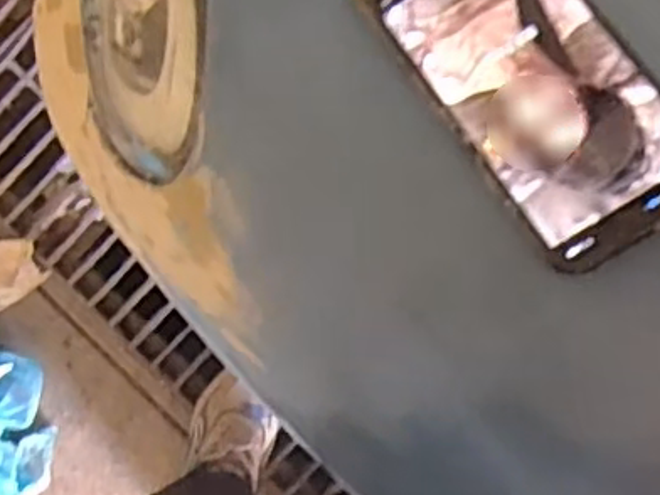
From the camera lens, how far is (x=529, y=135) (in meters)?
0.413

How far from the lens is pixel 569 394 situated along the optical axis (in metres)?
0.420

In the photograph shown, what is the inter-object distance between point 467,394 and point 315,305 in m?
0.078

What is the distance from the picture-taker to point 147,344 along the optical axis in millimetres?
1359

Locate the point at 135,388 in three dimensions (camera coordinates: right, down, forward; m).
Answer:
(-0.277, 0.200, 1.353)

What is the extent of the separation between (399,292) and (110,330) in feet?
3.226

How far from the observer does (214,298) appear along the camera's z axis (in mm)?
525

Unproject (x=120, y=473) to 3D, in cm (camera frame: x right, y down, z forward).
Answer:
(-30.3, 32.6, 137.8)

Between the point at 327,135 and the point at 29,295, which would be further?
the point at 29,295

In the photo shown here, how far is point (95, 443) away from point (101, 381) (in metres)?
0.093

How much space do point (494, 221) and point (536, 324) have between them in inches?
1.77

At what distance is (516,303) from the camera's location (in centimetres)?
42.2

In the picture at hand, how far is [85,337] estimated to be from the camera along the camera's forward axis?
134.5cm

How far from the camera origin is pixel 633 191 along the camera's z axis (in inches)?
16.15

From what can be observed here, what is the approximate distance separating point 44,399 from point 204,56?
0.997 meters

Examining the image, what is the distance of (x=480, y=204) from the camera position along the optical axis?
0.419 metres

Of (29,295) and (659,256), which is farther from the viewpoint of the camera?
(29,295)

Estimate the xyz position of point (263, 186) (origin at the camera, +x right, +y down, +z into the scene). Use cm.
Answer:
(-3.2, -2.9, 45.2)

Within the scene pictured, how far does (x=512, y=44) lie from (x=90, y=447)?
110.6cm

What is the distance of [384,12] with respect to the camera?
1.386 feet
